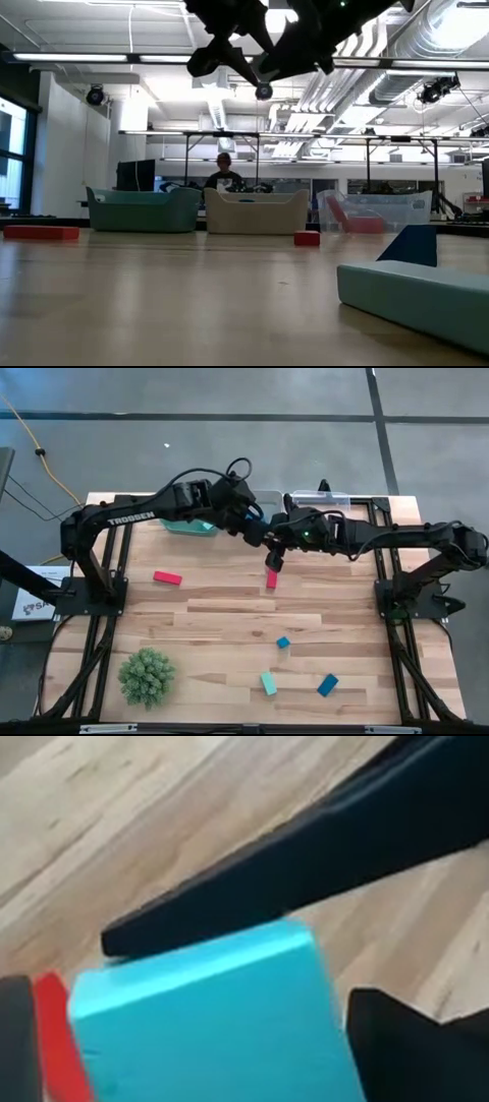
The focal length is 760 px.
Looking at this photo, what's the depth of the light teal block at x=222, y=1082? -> 91 millimeters.
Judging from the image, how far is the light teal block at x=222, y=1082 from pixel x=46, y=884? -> 282 millimeters.
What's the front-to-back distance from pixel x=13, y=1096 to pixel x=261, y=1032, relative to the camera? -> 20 millimeters.
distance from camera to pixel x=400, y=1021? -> 96 millimeters.
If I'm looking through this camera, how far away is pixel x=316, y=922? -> 441 millimeters.
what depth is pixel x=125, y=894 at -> 378 millimeters.
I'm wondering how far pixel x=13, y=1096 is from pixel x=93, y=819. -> 315 millimeters.
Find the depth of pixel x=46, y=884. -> 356 millimeters.
